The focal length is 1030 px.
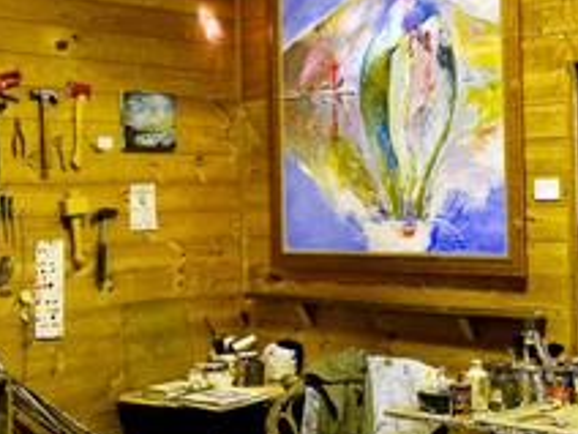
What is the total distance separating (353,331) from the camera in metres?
5.31

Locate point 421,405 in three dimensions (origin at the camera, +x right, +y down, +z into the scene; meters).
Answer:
(0.50, 0.71, 3.87)

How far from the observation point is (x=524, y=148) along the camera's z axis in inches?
185

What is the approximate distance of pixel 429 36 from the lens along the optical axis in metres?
4.98

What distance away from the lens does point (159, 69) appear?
17.7 ft

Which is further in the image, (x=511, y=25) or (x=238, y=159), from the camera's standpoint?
(x=238, y=159)

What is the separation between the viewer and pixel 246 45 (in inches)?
228

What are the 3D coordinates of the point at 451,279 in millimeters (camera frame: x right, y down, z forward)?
(783, 303, 4943)

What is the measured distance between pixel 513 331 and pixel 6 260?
2319 millimetres

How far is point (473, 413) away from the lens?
3.73 metres

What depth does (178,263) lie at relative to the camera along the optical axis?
5443 millimetres

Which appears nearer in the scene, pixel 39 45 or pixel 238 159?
pixel 39 45

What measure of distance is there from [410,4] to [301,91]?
796 millimetres

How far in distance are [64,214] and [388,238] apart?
1.59 m

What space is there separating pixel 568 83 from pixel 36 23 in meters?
2.45

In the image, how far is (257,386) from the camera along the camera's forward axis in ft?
16.5

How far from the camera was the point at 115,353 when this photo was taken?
5.09m

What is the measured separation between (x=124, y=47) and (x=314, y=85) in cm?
101

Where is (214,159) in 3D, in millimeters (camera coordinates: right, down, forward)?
(-410, -314, 5678)

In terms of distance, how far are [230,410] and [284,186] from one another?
1.38 m
